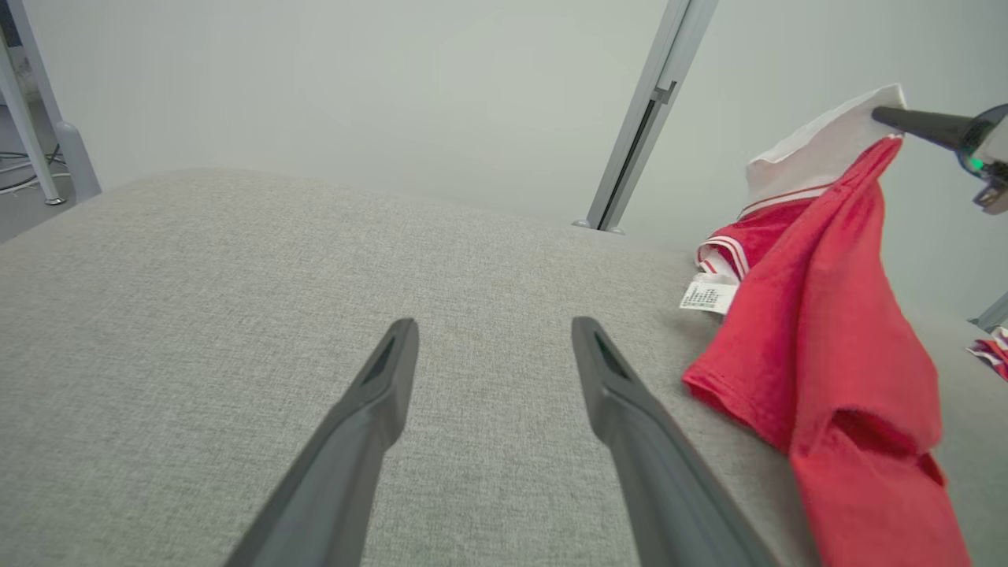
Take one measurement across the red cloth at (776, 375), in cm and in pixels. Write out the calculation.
True size ≈ 12.8 cm
Edges: (690, 389), (925, 351)
Apparent size = sqrt((925 - 690)^2 + (389 - 351)^2) = 238 px
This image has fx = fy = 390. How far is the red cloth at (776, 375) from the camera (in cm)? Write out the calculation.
Depth = focal length * true size / apparent size = 390 * 12.8 / 238 = 21.0 cm
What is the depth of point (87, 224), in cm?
26.8
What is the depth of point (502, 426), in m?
0.19
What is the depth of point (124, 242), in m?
0.25
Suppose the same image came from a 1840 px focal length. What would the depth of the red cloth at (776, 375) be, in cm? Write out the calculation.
Depth = focal length * true size / apparent size = 1840 * 12.8 / 238 = 99.0 cm
